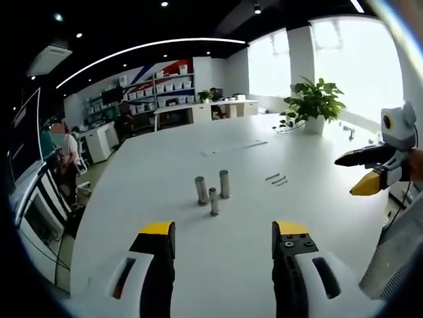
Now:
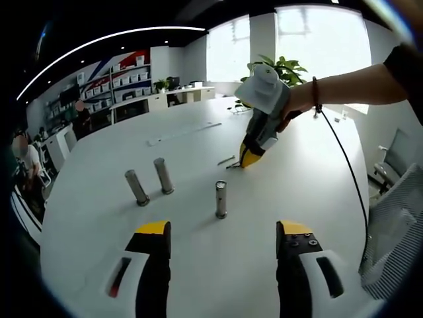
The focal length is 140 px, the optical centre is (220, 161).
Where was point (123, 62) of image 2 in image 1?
[167, 69]
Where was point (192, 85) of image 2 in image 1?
[235, 98]
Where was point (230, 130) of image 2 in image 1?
[276, 149]
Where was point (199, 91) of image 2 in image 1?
[243, 104]
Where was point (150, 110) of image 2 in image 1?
[194, 119]
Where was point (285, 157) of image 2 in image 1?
[320, 177]
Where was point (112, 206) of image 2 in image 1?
[172, 203]
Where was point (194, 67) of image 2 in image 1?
[237, 79]
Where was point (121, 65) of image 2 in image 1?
[164, 72]
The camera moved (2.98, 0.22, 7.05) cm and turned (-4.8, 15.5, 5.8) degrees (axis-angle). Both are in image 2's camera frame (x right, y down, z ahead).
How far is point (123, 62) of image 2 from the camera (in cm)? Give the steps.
Same point in image 1: (167, 69)
Lens distortion: too large to triangulate
Depth ≈ 322.7 cm
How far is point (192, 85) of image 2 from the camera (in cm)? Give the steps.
Same point in image 1: (235, 98)
Lens distortion: too large to triangulate
Depth ≈ 353.9 cm
